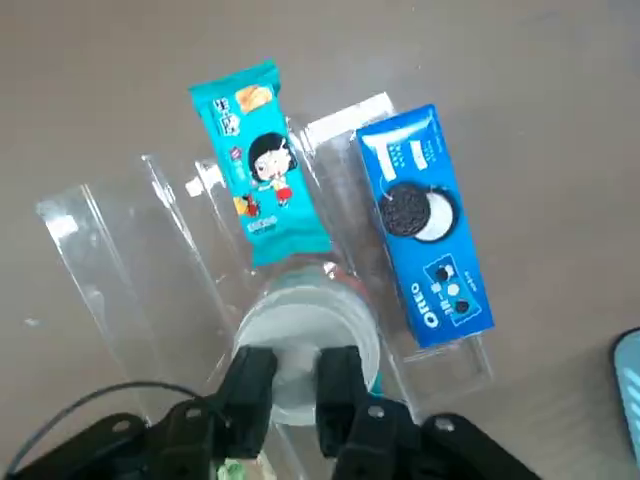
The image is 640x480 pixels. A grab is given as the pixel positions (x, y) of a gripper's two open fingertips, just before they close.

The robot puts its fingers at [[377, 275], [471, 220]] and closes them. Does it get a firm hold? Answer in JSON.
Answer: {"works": true}

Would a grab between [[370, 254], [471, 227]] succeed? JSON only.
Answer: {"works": true}

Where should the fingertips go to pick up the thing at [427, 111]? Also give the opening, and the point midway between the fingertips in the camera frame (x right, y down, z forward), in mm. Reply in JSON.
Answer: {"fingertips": [[370, 256], [464, 200]], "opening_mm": 88, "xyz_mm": [77, -13, 317]}

